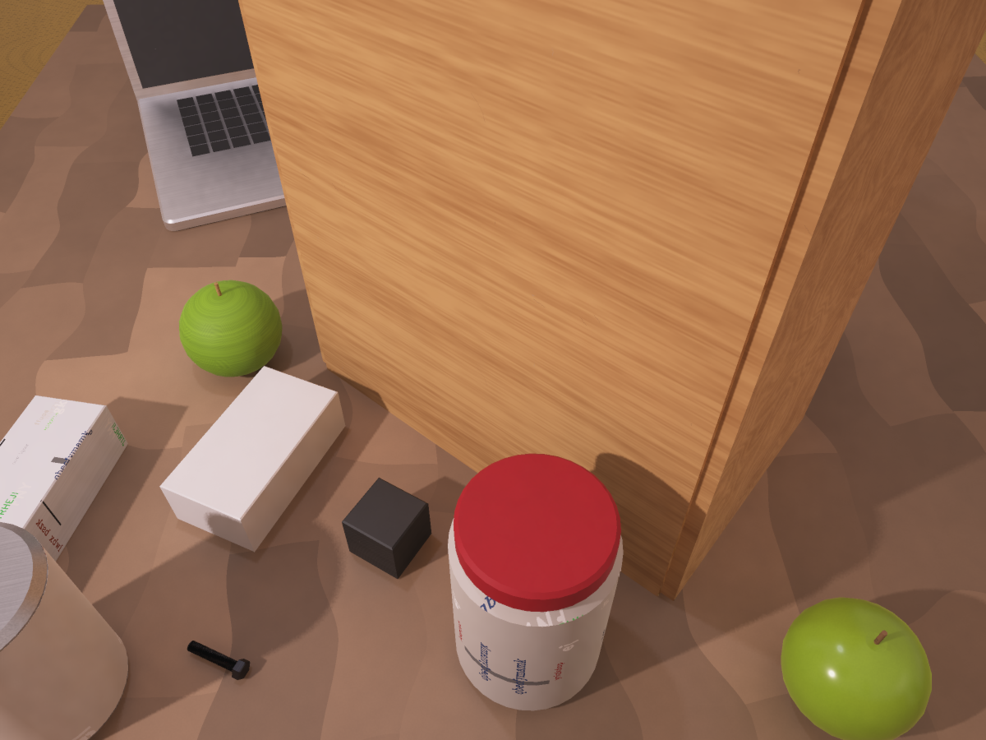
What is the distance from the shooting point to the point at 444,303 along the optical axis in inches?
16.04

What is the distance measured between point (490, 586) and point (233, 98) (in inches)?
25.96

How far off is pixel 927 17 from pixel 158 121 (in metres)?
0.72

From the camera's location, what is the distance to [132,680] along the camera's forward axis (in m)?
0.41

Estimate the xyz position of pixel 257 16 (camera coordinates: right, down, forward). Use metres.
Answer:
(-0.111, -0.167, 0.367)

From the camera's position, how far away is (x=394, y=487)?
449 millimetres

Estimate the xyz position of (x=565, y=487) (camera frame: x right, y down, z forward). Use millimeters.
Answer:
(32, 52, 342)

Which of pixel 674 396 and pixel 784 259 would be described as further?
pixel 674 396

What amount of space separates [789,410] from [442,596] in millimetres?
223

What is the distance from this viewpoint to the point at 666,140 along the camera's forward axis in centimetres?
25.9

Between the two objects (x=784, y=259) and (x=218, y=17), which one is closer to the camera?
(x=784, y=259)

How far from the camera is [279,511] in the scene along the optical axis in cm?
47.3

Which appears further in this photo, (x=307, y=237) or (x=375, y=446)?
(x=375, y=446)

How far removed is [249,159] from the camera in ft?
2.36

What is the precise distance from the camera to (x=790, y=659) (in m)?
0.38

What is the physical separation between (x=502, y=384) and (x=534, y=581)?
13.0 cm

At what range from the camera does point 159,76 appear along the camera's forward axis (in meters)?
0.79
